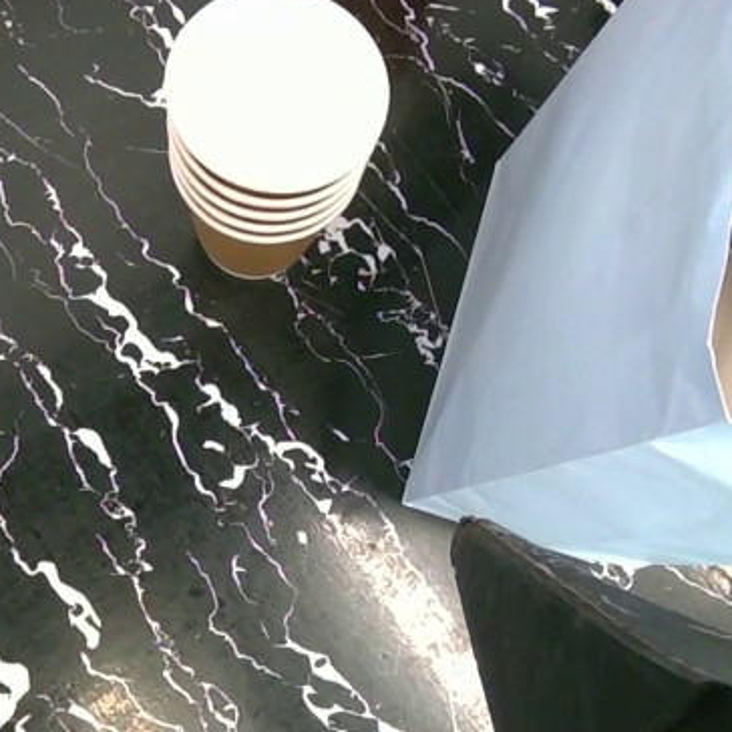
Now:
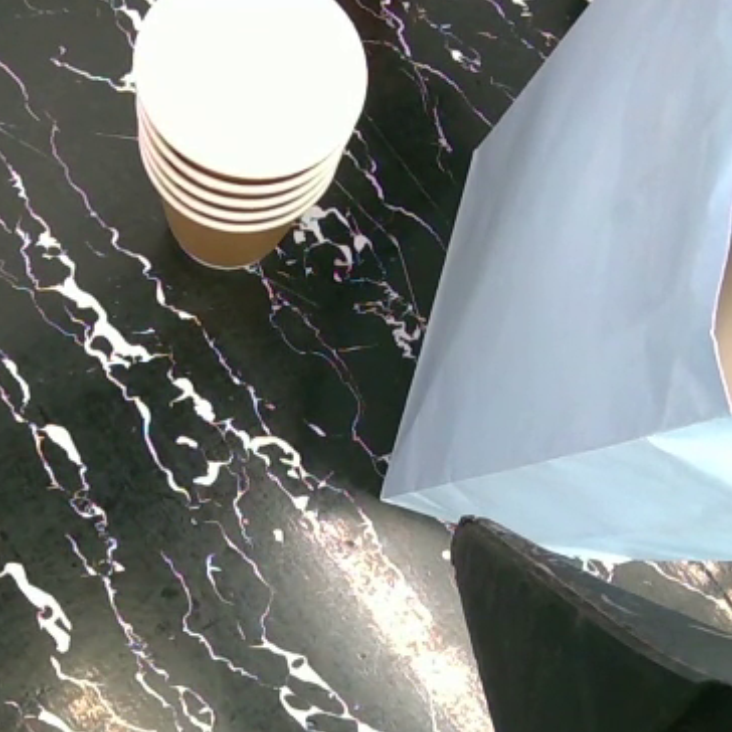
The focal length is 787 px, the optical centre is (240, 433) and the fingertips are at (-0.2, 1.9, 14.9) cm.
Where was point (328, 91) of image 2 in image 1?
[348, 110]
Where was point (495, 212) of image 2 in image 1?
[515, 223]
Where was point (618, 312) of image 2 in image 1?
[625, 322]
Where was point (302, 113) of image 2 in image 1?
[323, 130]
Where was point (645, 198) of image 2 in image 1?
[652, 214]
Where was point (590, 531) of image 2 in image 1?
[605, 535]
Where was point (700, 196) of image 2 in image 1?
[701, 212]
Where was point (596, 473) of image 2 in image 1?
[606, 477]
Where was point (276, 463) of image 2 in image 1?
[300, 467]
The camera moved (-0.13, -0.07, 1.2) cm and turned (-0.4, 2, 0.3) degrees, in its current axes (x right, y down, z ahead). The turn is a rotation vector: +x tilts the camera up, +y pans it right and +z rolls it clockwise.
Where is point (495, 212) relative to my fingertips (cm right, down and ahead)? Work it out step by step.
Match in image 1: (515, 223)
Lens distortion: small
With the camera's turn undone = (515, 223) rotated by (0.4, -2, -0.3) degrees = (484, 218)
Disparity in x = 484 - 495 = -11 px
Pixels from centre = 484 - 240 = 244 px
Depth = (focal length * move right - pixels from centre * move ahead) / disparity = (787 * (-0.13) - 244 * 1.2) / (-11) = (-102.31 - 292.8) / (-11) = -395.11 / (-11) = 35.9 cm
Right of the camera = (x - centre x) * depth / focal length = (495 - 240) * 35.9 / 787 = 11.6 cm
Down from the camera = (y - centre y) * depth / focal length = (212 - 433) * 35.9 / 787 = -10.1 cm
From the fingertips = (right, down, depth) - fingertips = (11.6, -10.1, 35.9) - (-0.2, 1.9, 14.9) = (11.8, -12.0, 21.0) cm
Between the fingers? no
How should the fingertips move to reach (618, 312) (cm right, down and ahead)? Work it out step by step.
Match in image 1: (625, 322)
Lens distortion: small
With the camera's turn undone = (625, 322) rotated by (0.4, -2, -0.3) degrees = (591, 316)
Disparity in x = 591 - 618 = -27 px
Pixels from centre = 591 - 240 = 351 px
Depth = (focal length * move right - pixels from centre * move ahead) / disparity = (787 * (-0.13) - 351 * 1.2) / (-27) = (-102.31 - 421.2) / (-27) = -523.51 / (-27) = 19.4 cm
Right of the camera = (x - centre x) * depth / focal length = (618 - 240) * 19.4 / 787 = 9.3 cm
Down from the camera = (y - centre y) * depth / focal length = (312 - 433) * 19.4 / 787 = -3.0 cm
From the fingertips = (right, down, depth) - fingertips = (9.3, -3.0, 19.4) - (-0.2, 1.9, 14.9) = (9.5, -4.9, 4.5) cm
Between the fingers? no
